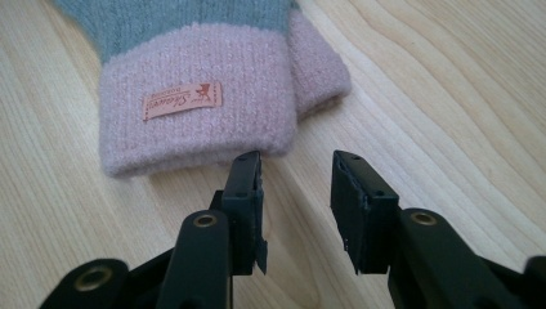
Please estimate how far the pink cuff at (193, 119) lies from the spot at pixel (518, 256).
6.0in
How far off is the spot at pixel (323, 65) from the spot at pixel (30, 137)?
5.8in
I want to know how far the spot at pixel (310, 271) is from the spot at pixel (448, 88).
4.5in
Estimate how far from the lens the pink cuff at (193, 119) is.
4.5in
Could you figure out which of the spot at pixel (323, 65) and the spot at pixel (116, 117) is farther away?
the spot at pixel (323, 65)
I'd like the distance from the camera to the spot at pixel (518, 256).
4.8in
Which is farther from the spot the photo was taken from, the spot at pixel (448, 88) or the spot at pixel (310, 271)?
the spot at pixel (448, 88)
